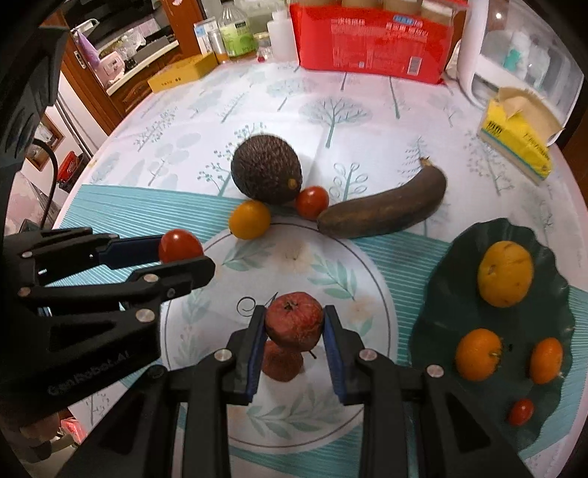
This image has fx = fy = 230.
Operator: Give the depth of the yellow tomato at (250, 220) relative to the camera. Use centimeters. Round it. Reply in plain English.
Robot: Seen from the camera, the yellow tomato at (250, 220) lies at a depth of 18 centimeters.
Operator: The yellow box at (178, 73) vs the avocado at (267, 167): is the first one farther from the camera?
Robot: yes
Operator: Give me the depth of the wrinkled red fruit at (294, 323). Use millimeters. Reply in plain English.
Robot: The range from the camera to the wrinkled red fruit at (294, 323) is 94 millimeters.
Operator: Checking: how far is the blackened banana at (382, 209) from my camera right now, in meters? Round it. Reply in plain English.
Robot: The depth of the blackened banana at (382, 209) is 0.16 meters.
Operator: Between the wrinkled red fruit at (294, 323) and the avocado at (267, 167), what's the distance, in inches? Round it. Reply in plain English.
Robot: Measured point to point, the wrinkled red fruit at (294, 323) and the avocado at (267, 167) are 5 inches apart.
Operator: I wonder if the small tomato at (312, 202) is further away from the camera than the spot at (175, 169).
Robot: no
